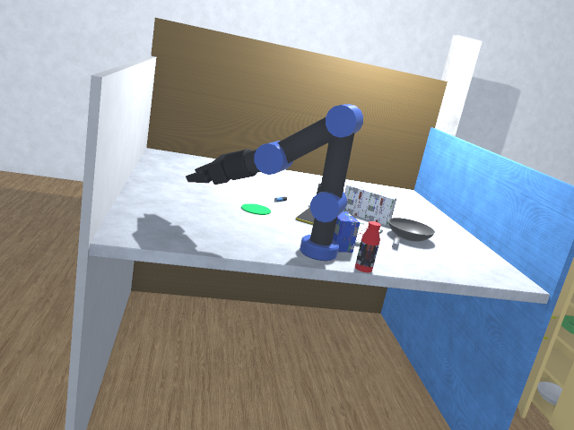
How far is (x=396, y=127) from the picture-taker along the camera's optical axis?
219.4 centimetres

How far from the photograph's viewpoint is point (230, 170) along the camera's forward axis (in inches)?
50.93

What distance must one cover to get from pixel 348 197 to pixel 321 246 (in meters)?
0.484

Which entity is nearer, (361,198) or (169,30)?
(361,198)

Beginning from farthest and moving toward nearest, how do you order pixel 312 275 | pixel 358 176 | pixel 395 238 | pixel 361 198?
pixel 358 176, pixel 361 198, pixel 395 238, pixel 312 275

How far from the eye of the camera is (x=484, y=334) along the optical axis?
161.9cm

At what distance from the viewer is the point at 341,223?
1.331 meters

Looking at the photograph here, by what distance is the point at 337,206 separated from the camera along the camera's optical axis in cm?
123.2

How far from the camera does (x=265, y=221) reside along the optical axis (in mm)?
1488

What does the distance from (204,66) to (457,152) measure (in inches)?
40.90

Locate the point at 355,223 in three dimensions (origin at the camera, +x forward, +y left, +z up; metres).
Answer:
(1.346, -0.182, -0.023)

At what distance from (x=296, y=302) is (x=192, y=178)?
47.19 inches

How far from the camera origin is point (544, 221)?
4.615 ft

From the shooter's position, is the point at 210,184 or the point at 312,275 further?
the point at 210,184

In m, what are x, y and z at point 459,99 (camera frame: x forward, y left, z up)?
(2.627, -0.905, 0.604)

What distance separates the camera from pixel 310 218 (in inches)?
61.98

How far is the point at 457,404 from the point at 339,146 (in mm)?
1065
